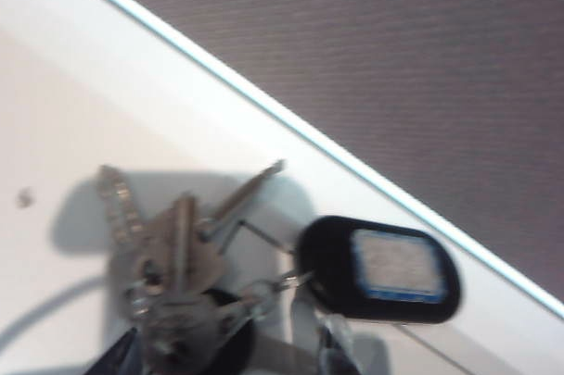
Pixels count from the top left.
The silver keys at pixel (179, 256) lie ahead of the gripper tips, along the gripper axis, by 3.9 centimetres.
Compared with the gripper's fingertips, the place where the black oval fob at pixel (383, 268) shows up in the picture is higher.
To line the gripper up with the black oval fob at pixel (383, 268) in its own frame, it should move 4.7 centimetres right and 2.7 centimetres down.
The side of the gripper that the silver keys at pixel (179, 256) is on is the left.
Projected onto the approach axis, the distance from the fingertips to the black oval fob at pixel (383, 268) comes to 4.9 centimetres.
